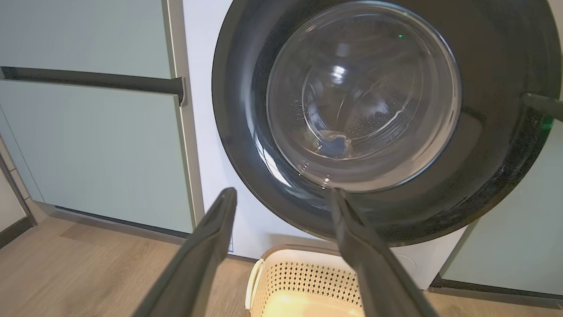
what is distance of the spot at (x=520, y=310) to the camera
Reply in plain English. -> Maybe 588 millimeters.
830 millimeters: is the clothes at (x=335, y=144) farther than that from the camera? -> No.
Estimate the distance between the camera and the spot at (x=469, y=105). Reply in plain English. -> Roughly 357 millimeters.
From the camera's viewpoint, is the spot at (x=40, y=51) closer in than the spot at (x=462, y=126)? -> No.
